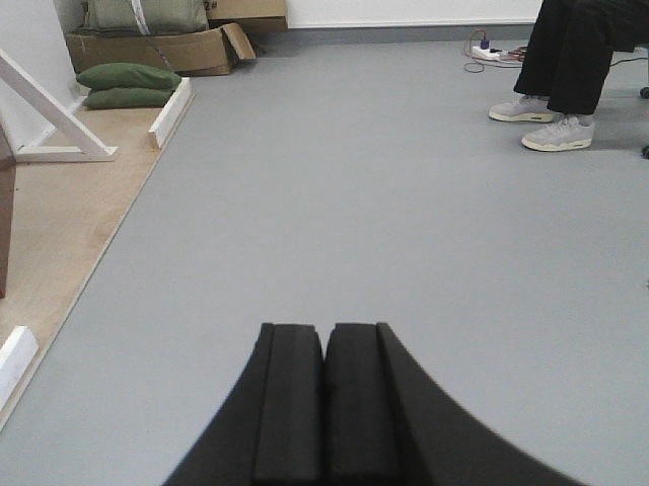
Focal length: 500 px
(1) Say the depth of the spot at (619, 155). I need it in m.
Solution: roughly 2.047m
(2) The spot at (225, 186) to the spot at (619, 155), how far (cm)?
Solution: roughly 158.2cm
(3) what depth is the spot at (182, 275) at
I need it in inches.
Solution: roughly 59.4in
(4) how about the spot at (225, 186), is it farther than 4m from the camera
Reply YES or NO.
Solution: NO
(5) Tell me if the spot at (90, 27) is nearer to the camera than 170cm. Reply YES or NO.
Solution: NO
